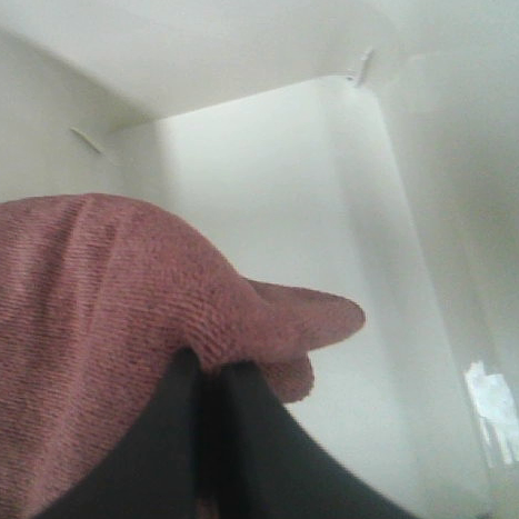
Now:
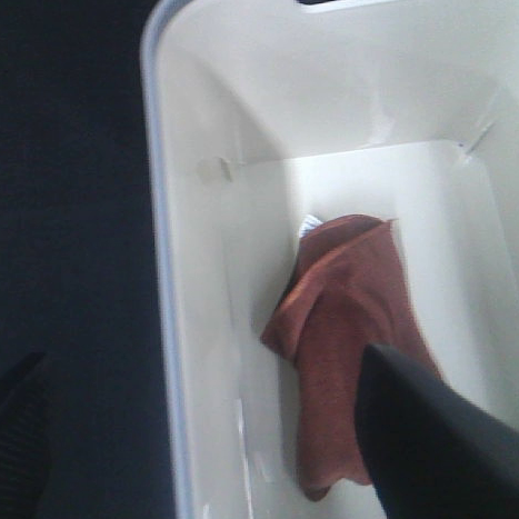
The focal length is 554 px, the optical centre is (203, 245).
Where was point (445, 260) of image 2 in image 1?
[338, 211]
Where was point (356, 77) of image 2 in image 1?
[191, 16]
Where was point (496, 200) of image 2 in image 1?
[389, 136]
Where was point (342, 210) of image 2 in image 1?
[224, 170]
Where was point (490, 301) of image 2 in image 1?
[390, 250]
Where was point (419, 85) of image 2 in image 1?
[271, 15]
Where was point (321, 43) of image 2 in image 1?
out of view
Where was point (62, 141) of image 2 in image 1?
out of view
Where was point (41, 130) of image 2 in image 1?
out of view
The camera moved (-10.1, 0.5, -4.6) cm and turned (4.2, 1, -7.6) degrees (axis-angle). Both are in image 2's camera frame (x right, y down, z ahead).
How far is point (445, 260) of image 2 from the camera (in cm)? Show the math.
Match in image 1: (338, 211)
Lens distortion: small
With the camera's turn undone = (338, 211) rotated by (-4.2, -1, 7.6) degrees = (328, 269)
Disparity in x = 328 - 445 = -117 px
Pixels from centre = 328 - 203 = 125 px
Depth = (focal length * move right - pixels from centre * move ahead) / disparity = (554 * (-10.1) - 125 * (-4.6)) / (-117) = (-5595.4 - (-575)) / (-117) = -5020.4 / (-117) = 42.9 cm
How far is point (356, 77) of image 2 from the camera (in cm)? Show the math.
Match in image 1: (191, 16)
Lens distortion: small
With the camera's turn undone = (191, 16) rotated by (-4.2, -1, 7.6) degrees = (209, 62)
Disparity in x = 209 - 356 = -147 px
Pixels from centre = 209 - 203 = 6 px
Depth = (focal length * move right - pixels from centre * move ahead) / disparity = (554 * (-10.1) - 6 * (-4.6)) / (-147) = (-5595.4 - (-27.6)) / (-147) = -5567.8 / (-147) = 37.9 cm
